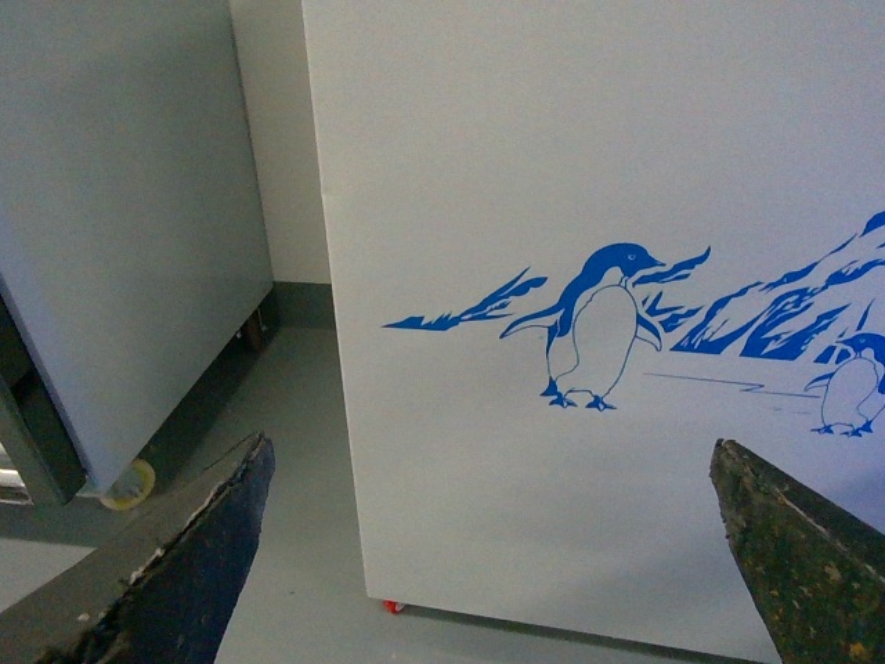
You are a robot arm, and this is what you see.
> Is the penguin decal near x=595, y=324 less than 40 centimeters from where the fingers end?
Yes.
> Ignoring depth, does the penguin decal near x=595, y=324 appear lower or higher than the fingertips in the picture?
Higher.
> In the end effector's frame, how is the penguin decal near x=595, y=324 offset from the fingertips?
9.2 centimeters right / 10.3 centimeters down / 24.2 centimeters forward.
